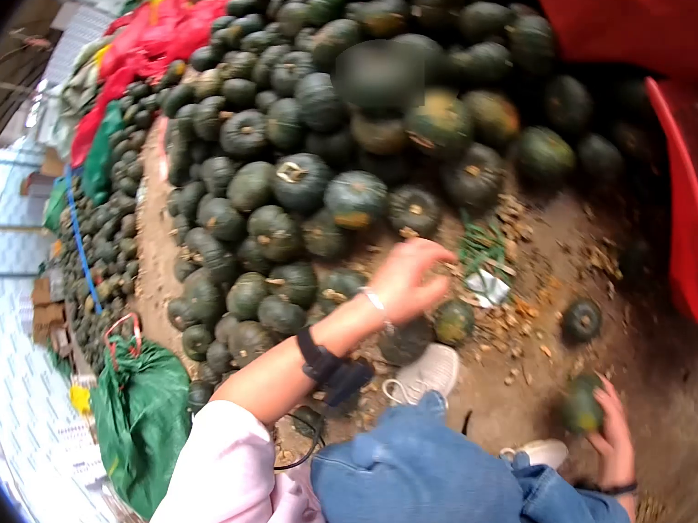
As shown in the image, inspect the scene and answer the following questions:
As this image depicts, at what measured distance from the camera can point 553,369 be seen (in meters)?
0.391

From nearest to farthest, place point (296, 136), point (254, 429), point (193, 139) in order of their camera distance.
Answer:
point (254, 429)
point (296, 136)
point (193, 139)

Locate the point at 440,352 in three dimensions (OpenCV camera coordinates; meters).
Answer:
(0.159, 0.161, 0.459)

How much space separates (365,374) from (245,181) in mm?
419

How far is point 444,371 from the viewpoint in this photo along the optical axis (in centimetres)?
45.4

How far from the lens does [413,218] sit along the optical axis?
17.88 inches

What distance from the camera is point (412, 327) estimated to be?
1.402ft

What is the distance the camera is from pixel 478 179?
402 millimetres

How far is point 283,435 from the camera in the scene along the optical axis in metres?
0.652

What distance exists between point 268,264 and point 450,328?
14.56 inches

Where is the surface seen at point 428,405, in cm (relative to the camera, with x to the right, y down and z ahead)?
(12.2, 22.8, 39.0)

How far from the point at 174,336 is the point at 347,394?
2.918 feet

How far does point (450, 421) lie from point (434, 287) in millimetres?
360

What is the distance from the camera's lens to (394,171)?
0.492 metres

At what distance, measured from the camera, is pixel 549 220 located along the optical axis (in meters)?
0.400

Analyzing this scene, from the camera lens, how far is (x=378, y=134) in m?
0.404

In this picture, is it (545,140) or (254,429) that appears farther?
(545,140)

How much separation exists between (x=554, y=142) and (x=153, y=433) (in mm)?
1200

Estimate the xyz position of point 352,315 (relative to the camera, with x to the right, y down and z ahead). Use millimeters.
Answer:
(4, 58, 298)

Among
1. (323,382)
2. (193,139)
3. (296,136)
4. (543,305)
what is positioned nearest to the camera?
(323,382)

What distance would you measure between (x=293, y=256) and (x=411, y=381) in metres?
0.324

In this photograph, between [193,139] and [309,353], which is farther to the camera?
[193,139]
